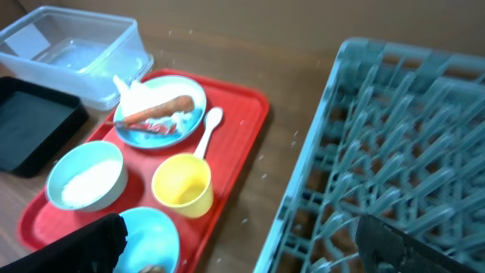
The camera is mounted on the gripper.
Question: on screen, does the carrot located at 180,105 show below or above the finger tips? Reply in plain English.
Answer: The carrot located at 180,105 appears above the finger tips in the image.

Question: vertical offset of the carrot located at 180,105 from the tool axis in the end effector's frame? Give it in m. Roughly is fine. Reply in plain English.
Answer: The TCP, moving up or down in the gripper's frame to center on the carrot located at 180,105, needs to go 0.07m down.

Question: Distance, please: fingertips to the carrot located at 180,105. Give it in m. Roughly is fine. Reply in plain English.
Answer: The straight-line distance between the gripper tips and the carrot located at 180,105 is 0.39m.

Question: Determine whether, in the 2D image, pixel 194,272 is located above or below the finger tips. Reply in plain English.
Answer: Pixel 194,272 appears below the finger tips in the 2D image.

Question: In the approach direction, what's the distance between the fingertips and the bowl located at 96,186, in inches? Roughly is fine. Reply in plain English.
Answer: Along the tool axis, the bowl located at 96,186 sits beyond the tool tip by 10in.

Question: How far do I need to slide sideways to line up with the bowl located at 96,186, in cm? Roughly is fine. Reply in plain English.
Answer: Lining my fingers up with the bowl located at 96,186 takes a sideways move of 24cm to the left.

